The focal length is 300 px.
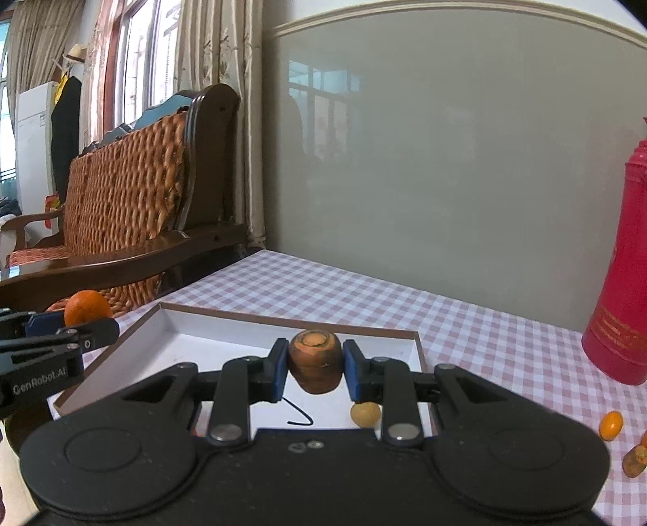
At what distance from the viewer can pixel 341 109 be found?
0.537 m

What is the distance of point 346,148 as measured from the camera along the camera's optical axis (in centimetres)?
56.2

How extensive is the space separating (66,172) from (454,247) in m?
2.233

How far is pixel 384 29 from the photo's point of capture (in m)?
0.424

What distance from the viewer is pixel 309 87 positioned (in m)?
0.559

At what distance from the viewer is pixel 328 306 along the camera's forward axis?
46.9cm

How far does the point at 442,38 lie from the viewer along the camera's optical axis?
374 mm

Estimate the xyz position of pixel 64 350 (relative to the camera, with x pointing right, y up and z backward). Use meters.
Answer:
(-0.119, -0.036, -0.103)

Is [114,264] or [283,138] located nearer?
[114,264]

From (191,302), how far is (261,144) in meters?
0.423

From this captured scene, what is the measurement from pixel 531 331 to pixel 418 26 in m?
0.563

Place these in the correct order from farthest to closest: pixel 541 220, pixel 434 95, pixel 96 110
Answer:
1. pixel 96 110
2. pixel 434 95
3. pixel 541 220

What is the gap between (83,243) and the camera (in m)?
1.017

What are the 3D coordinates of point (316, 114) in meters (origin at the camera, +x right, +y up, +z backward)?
(0.001, 0.336, -0.572)

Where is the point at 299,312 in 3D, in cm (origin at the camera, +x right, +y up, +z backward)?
(-2.4, -5.7, -44.6)

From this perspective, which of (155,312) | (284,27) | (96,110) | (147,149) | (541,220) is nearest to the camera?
(155,312)

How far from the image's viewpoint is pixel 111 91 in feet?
4.299

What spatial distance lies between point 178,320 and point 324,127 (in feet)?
1.523

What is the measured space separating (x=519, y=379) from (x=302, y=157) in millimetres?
582

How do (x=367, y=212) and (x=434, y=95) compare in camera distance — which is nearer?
(x=434, y=95)

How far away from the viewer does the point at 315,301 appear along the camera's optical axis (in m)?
0.483

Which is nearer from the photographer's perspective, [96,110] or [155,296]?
[155,296]

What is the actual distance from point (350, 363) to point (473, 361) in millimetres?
293
